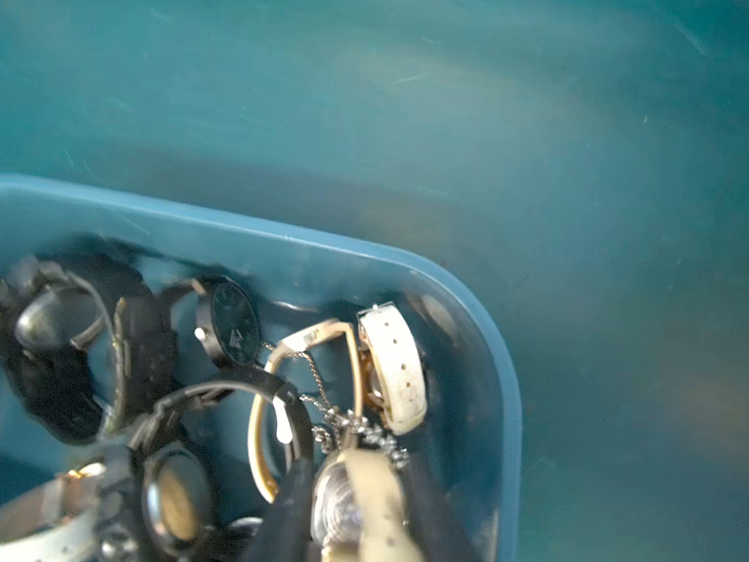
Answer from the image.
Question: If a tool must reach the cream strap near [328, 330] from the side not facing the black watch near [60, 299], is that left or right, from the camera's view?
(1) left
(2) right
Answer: (2)

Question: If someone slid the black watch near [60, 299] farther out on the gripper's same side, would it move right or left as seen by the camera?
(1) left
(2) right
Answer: (1)

